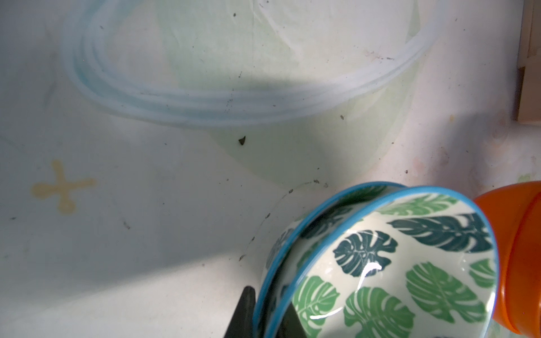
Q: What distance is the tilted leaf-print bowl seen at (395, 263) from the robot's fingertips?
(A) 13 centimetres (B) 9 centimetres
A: (B) 9 centimetres
